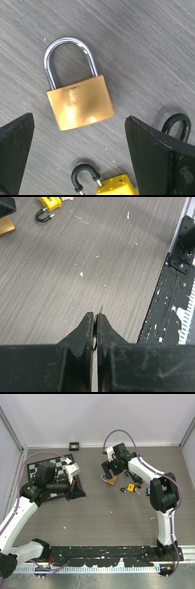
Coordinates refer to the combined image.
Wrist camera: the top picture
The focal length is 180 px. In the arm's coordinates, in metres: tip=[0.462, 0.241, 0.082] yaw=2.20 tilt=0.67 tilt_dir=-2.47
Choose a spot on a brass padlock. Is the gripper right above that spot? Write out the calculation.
Brass padlock: at (80, 103)
Going straight down, the gripper lands at: (81, 104)
Error right in the picture ≈ -0.001 m
Error up in the picture ≈ 0.001 m
Picture right, in the arm's axes = (cos(yaw), sin(yaw)) = (cos(2.20), sin(2.20)) = (-0.589, 0.808)
Picture up, in the arm's axes = (-sin(yaw), cos(yaw)) = (-0.808, -0.589)
Move = error right × picture right + error up × picture up = -0.001 × (-0.589, 0.808) + 0.001 × (-0.808, -0.589) = (0.000, -0.001) m
Target = tip + move = (0.462, 0.241) + (0.000, -0.001) = (0.462, 0.240) m
Distance to move = √(0.000² + (-0.001)²) = 0.001 m
Lined up (within 0.02 m)? 0.001 < 0.02, so yes
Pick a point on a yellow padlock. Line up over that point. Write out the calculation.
Yellow padlock: at (116, 185)
Going straight down, the gripper lands at: (81, 104)
Error right in the picture ≈ 0.046 m
Error up in the picture ≈ -0.107 m
Picture right, in the arm's axes = (cos(yaw), sin(yaw)) = (cos(2.20), sin(2.20)) = (-0.589, 0.808)
Picture up, in the arm's axes = (-sin(yaw), cos(yaw)) = (-0.808, -0.589)
Move = error right × picture right + error up × picture up = 0.046 × (-0.589, 0.808) + (-0.107) × (-0.808, -0.589) = (0.059, 0.100) m
Target = tip + move = (0.462, 0.241) + (0.059, 0.100) = (0.521, 0.341) m
Distance to move = √(0.059² + 0.100²) = 0.116 m
Lined up to begin with (within 0.02 m)? 0.116 ≥ 0.02, so no
